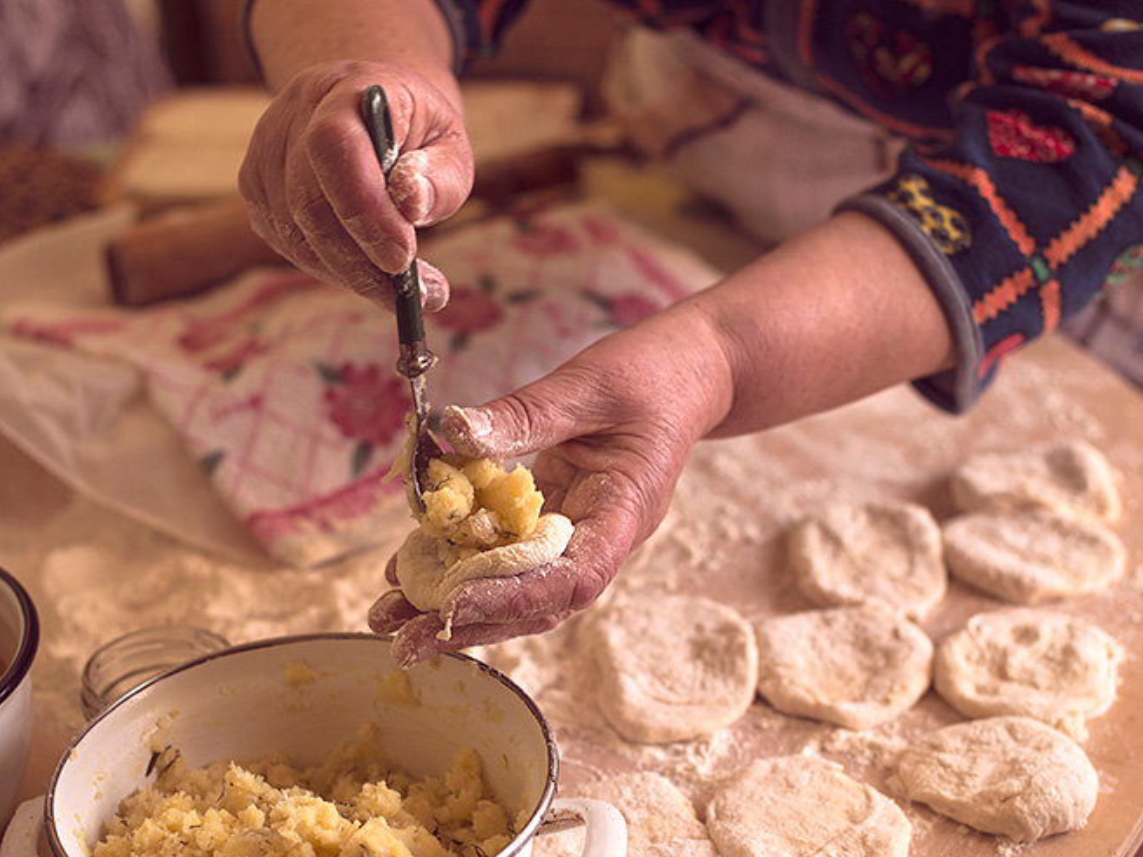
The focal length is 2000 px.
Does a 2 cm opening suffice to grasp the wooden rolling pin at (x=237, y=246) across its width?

No.

